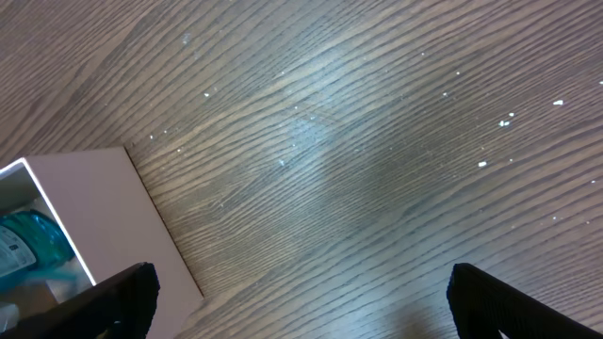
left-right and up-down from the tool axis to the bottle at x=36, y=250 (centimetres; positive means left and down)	(27.6, 13.8)
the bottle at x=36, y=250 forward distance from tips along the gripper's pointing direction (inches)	7.0
